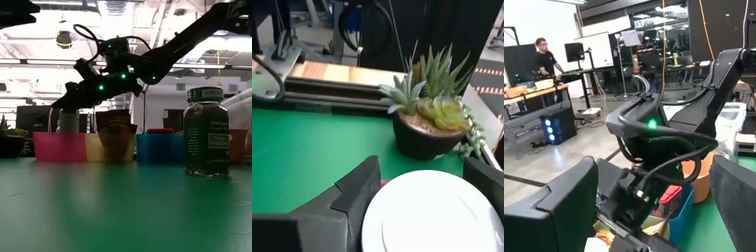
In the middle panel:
Less than 410cm from the camera: is that where the spot at pixel (478, 18) is?
1. No 2. Yes
Answer: 2.
Tell me the distance from the viewpoint to the white-capped jar at (432, 209).
1. 13.9cm 2. 7.7cm 3. 25.0cm
Answer: 2.
State how much farther from the camera the spot at pixel (500, 64) is than the spot at pixel (427, 84).
1. 293.3cm 2. 137.9cm
Answer: 1.
What depth would a depth sensor at the camera report for the spot at pixel (458, 54)?
1. 121.1cm 2. 185.3cm
Answer: 2.
Which sits in front relative to the camera, the spot at pixel (500, 122) or the spot at pixel (444, 64)?
1. the spot at pixel (444, 64) 2. the spot at pixel (500, 122)
Answer: 1.
